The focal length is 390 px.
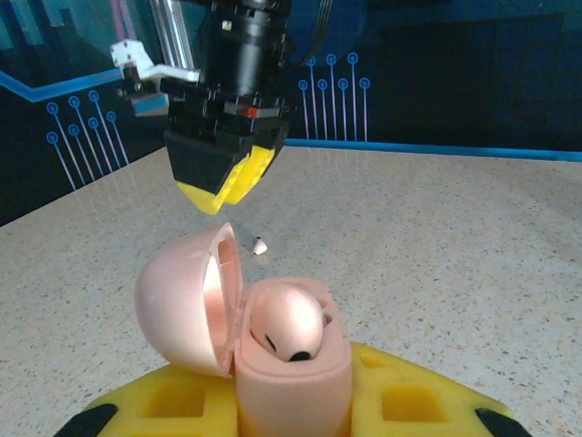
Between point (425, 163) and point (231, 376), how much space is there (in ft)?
1.719

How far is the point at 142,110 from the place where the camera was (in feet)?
1.052

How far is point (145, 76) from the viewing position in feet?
0.984

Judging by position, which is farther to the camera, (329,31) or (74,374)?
(329,31)

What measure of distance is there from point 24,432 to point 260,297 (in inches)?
10.51

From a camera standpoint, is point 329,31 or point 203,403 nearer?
point 203,403

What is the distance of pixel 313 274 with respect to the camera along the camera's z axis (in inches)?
13.85

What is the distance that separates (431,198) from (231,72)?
11.06 inches

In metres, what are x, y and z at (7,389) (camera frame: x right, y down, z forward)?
(-0.203, 0.122, 0.275)

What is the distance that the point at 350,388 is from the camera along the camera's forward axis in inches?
2.47

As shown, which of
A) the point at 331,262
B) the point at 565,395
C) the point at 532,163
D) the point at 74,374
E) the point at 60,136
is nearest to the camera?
the point at 565,395

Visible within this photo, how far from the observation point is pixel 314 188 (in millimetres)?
512

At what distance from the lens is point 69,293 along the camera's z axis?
370mm

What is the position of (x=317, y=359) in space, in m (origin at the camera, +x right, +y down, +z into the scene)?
(0.004, 0.022, 0.062)

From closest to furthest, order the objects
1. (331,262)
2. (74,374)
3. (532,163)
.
(74,374) → (331,262) → (532,163)

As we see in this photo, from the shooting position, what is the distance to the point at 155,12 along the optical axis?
27.61 inches

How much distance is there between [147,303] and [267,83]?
0.802ft

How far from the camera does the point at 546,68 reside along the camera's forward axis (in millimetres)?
506

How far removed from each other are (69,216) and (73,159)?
0.420 feet

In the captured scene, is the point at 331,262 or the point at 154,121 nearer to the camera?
the point at 331,262

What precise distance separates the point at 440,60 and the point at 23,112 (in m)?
0.593

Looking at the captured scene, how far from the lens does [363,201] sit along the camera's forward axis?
0.464 metres

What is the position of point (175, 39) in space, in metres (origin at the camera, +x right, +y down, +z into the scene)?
(-0.215, -0.332, 0.724)
